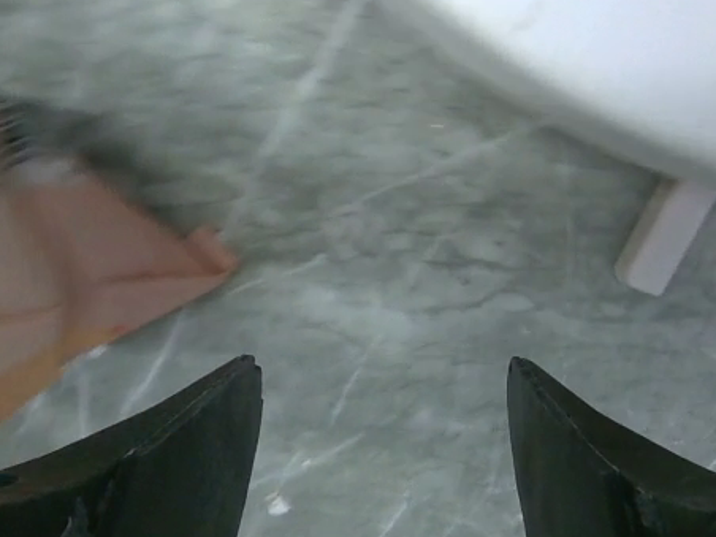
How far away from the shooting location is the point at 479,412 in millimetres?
262

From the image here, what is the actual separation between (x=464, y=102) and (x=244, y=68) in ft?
0.272

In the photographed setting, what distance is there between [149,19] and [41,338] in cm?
12.2

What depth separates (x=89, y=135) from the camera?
0.251m

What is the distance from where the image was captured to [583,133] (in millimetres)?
227

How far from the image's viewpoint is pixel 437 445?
0.268m

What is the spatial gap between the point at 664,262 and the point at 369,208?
11.8 centimetres

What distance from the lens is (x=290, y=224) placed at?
25.1cm

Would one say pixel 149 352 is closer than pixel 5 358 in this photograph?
No

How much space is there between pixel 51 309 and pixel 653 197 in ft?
0.701

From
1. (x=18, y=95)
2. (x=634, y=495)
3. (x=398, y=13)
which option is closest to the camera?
(x=634, y=495)

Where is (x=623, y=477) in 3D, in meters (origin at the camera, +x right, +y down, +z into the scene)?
(0.033, 0.026, 0.074)

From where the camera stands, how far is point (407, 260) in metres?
0.249

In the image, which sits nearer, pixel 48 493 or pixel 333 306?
pixel 48 493

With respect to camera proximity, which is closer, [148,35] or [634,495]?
[634,495]

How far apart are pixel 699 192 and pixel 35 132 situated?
258 mm

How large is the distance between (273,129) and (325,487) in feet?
0.516

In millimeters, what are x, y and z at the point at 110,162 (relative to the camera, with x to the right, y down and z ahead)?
(-97, -41, 253)

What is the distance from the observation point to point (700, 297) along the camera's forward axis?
0.239 meters

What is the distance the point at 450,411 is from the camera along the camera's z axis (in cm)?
26.3

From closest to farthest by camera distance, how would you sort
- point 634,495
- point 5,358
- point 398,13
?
point 634,495 → point 5,358 → point 398,13

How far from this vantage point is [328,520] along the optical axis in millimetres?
284

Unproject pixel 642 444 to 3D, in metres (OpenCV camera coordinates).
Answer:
(0.042, 0.026, 0.088)
